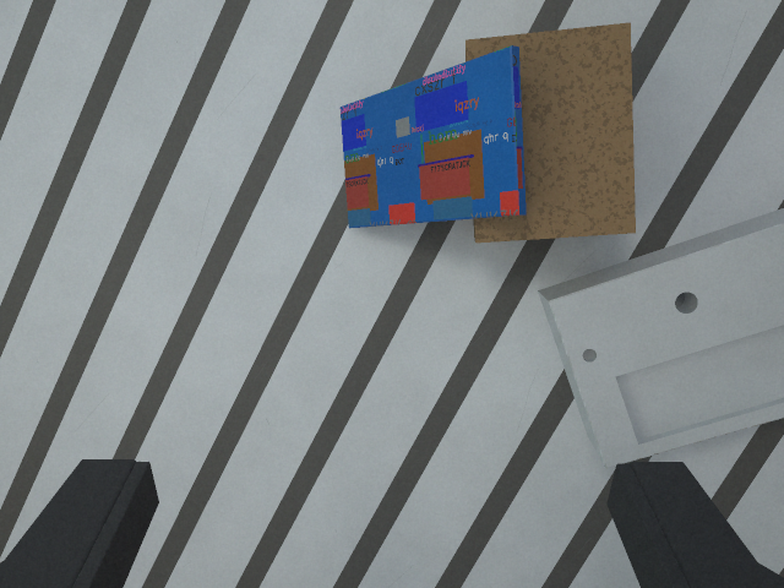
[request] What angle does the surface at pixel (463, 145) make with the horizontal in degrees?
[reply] About 44 degrees
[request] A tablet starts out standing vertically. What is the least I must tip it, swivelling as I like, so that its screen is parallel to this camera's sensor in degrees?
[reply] About 80 degrees
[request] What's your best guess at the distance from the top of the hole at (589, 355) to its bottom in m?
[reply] About 0.004 meters
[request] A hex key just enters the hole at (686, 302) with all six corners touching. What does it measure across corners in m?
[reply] About 0.008 meters
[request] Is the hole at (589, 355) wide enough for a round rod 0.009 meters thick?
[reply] No
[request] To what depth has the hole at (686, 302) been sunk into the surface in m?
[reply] About 0.013 meters
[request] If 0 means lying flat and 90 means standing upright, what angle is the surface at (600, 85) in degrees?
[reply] About 0 degrees
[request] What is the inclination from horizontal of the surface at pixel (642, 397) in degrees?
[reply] About 0 degrees
